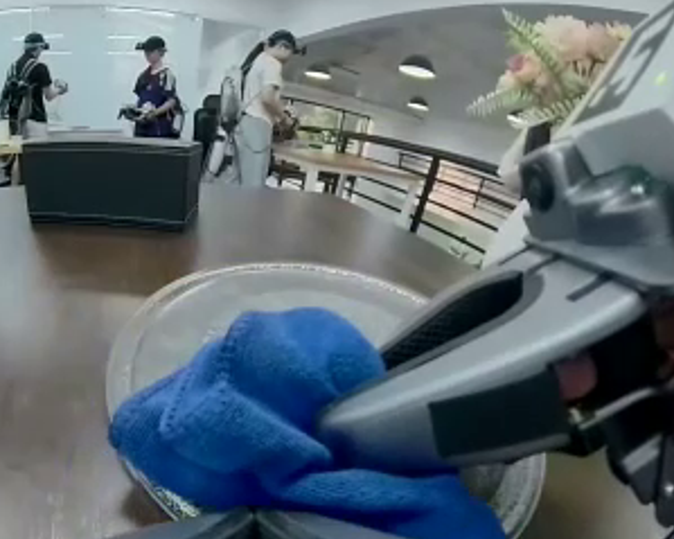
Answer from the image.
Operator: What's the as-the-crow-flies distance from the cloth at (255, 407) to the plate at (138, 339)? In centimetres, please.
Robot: Approximately 12.0 centimetres.
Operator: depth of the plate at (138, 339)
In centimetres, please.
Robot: Roughly 16.8 centimetres.
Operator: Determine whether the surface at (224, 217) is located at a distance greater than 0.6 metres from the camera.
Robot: nope
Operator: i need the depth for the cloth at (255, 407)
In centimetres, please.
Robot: 8.8 centimetres from the camera.
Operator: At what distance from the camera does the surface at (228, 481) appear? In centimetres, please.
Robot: Its depth is about 8.0 centimetres.
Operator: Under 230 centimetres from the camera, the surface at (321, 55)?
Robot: nope
